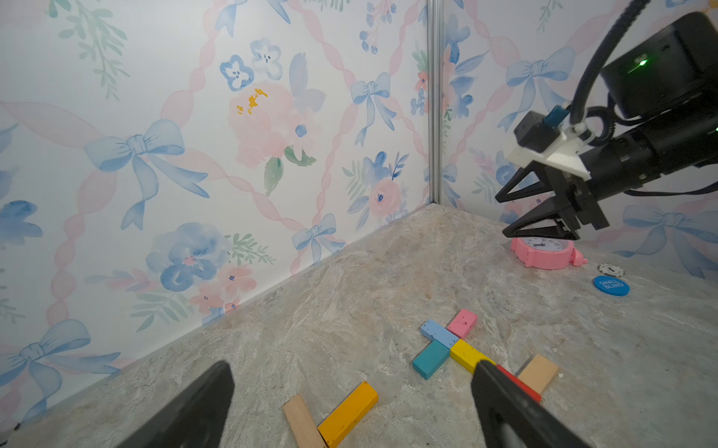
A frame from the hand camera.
What is the distance between the spot at <337, 139> and the spot at <120, 316>, measured point to point?
A: 601 mm
B: 1139 mm
A
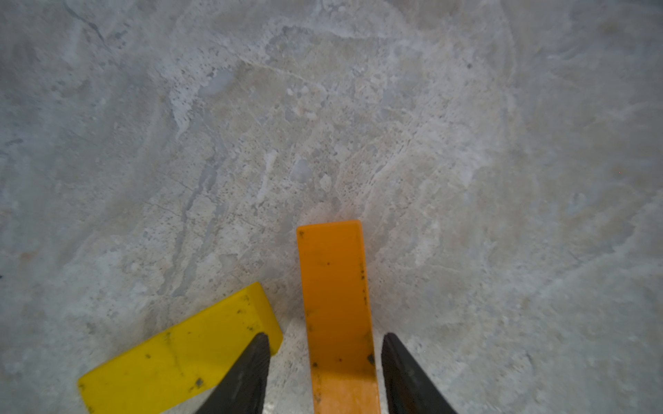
What is the distance between the spot at <471, 155> and the spot at <425, 335>, measured point to point?
A: 24 mm
B: 44 mm
C: 82 mm
C
